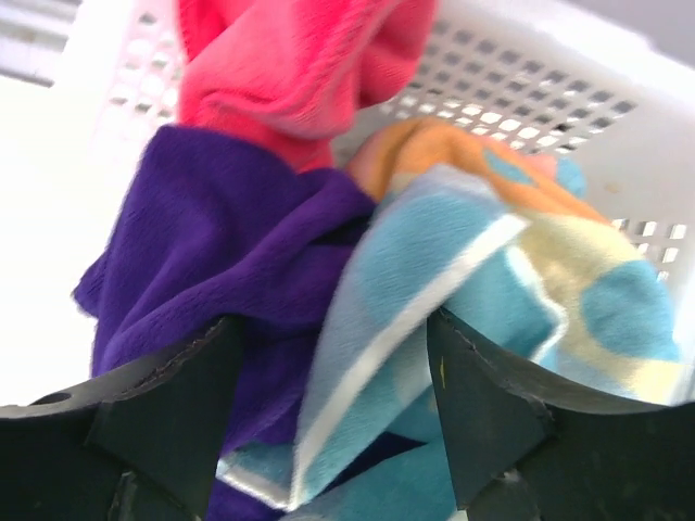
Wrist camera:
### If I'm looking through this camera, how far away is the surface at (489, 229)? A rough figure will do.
around 13 cm

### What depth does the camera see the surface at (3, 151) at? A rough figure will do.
around 26 cm

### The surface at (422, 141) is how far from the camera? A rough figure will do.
around 21 cm

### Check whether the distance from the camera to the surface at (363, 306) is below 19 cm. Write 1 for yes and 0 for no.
1

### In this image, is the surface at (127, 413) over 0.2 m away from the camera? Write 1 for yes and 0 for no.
0

